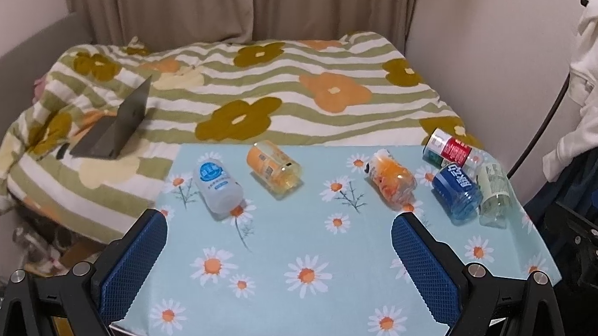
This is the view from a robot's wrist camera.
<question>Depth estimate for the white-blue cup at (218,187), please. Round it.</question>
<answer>38 centimeters</answer>
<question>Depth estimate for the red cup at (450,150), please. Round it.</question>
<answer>44 centimeters</answer>
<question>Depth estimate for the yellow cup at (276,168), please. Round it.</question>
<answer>42 centimeters</answer>
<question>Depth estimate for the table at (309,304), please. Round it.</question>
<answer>30 centimeters</answer>
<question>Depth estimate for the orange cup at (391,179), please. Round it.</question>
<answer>40 centimeters</answer>
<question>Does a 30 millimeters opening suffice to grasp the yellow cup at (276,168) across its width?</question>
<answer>no</answer>
